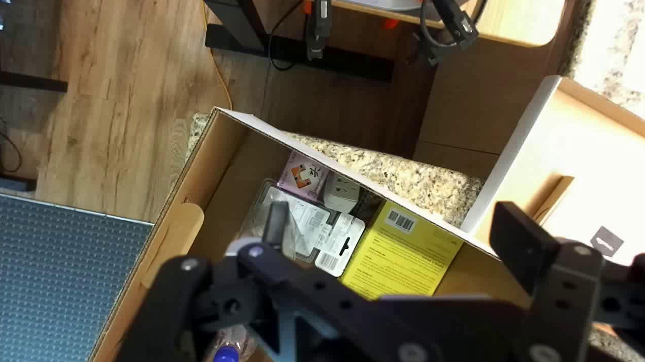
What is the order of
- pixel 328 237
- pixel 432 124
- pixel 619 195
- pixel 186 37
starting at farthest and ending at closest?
pixel 186 37
pixel 432 124
pixel 619 195
pixel 328 237

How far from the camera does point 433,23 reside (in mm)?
522

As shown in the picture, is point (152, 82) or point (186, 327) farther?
point (152, 82)

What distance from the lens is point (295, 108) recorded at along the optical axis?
1440 millimetres

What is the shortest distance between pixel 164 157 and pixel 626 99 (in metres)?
1.390

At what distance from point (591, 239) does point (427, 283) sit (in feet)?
0.941

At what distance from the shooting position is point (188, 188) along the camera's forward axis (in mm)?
374

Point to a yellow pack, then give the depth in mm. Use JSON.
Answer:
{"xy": [402, 257], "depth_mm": 585}

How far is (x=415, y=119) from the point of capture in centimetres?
146.2

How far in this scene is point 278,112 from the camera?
1.439 m

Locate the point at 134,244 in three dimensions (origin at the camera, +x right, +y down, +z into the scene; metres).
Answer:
(-0.747, 0.254, 1.483)

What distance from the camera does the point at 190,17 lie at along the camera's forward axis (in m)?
1.369

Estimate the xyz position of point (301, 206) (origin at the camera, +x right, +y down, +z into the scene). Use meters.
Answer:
(-0.032, 0.039, 0.573)

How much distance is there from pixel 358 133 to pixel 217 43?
62.0 cm

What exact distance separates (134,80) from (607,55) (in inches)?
55.76

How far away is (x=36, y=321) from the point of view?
1484 millimetres

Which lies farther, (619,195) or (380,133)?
(380,133)

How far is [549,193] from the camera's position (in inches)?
24.65
